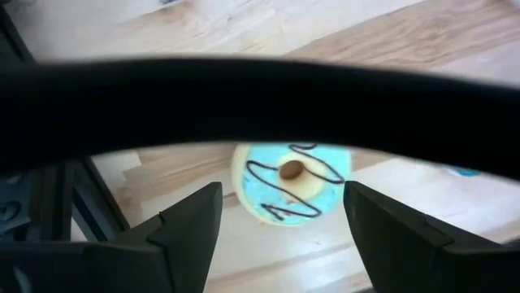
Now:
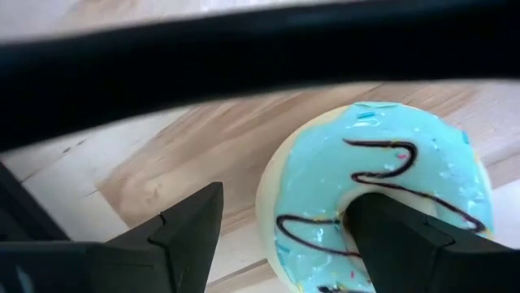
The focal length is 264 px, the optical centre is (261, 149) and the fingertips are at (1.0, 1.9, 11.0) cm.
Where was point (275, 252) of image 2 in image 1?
[242, 181]
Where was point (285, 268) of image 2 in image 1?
[245, 191]
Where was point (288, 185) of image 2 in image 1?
[255, 147]
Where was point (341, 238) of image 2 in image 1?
[277, 179]
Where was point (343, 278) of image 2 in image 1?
[275, 200]
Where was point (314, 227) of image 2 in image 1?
[264, 170]
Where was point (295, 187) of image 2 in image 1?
[259, 148]
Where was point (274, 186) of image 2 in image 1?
[246, 147]
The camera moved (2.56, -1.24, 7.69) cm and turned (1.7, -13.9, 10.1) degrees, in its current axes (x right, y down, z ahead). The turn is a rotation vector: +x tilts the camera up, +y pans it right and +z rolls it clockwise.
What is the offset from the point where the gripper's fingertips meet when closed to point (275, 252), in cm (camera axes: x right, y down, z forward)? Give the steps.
Match in image 1: (242, 181)
Lens distortion: small
Without the rotation = (242, 181) rotated by (-1.7, 13.9, -10.1) degrees = (313, 187)
Disparity in y = 187 − 252 = -65 px
Pixels from centre = 187 − 149 = 38 px
Depth = (focal length × move down − pixels from centre × move ahead) ÷ disparity = (264 × (-1.24) − 38 × 7.69) ÷ (-65) = (-327.36 − 292.22) ÷ (-65) = -619.58 ÷ (-65) = 9.5 cm
Right of the camera = (x − centre x) × depth ÷ focal length = (275 − 261) × 9.5 ÷ 264 = 0.5 cm
Down from the camera = (y − centre y) × depth ÷ focal length = (252 − 149) × 9.5 ÷ 264 = 3.7 cm
Offset = (right, down, depth) − fingertips = (0.5, 3.7, 9.5) − (1.0, 1.9, 11.0) = (-0.5, 1.8, -1.5) cm
Between the fingers? maybe
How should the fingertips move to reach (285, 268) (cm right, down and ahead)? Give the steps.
Match in image 1: (245, 191)
Lens distortion: small
Without the rotation = (245, 191) rotated by (-1.7, 13.9, -10.1) degrees = (318, 196)
Disparity in y = 196 − 268 = -72 px
Pixels from centre = 196 − 149 = 47 px
Depth = (focal length × move down − pixels from centre × move ahead) ÷ disparity = (264 × (-1.24) − 47 × 7.69) ÷ (-72) = (-327.36 − 361.43) ÷ (-72) = -688.79 ÷ (-72) = 9.6 cm
Right of the camera = (x − centre x) × depth ÷ focal length = (285 − 261) × 9.6 ÷ 264 = 0.9 cm
Down from the camera = (y − centre y) × depth ÷ focal length = (268 − 149) × 9.6 ÷ 264 = 4.3 cm
Offset = (right, down, depth) − fingertips = (0.9, 4.3, 9.6) − (1.0, 1.9, 11.0) = (-0.1, 2.4, -1.4) cm
Between the fingers? no
